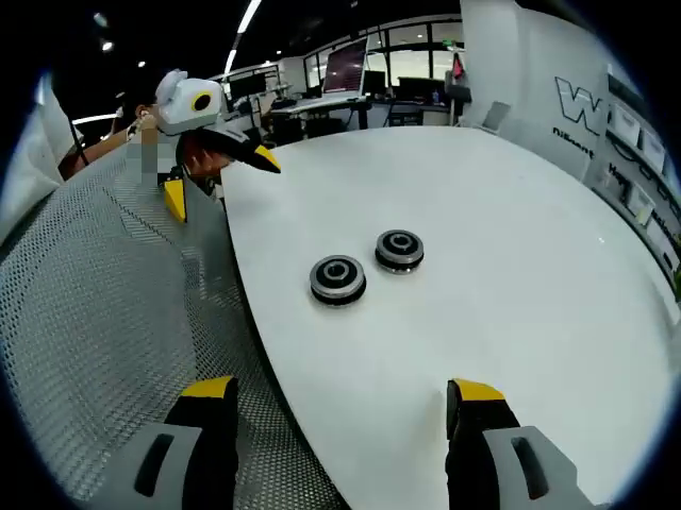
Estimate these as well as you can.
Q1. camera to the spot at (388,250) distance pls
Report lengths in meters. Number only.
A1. 0.195

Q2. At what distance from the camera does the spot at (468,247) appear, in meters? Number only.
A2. 0.221

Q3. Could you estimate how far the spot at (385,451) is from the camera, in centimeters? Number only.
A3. 10.2

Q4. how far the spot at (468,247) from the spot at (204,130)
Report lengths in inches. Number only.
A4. 13.5

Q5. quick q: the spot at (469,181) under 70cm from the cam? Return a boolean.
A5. true

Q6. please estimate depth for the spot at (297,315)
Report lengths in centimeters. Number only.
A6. 17.7

